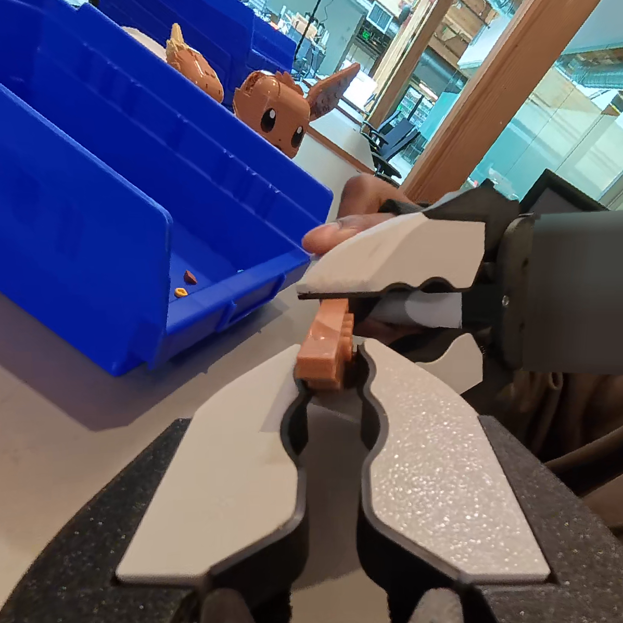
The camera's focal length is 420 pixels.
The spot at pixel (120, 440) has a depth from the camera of 19.5 cm.
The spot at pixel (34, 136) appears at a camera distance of 18.0 cm.
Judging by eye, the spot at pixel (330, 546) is 20.2 cm from the camera.
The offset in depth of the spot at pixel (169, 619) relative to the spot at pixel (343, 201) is -17.8 cm.
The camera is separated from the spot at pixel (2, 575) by 13.2 cm.
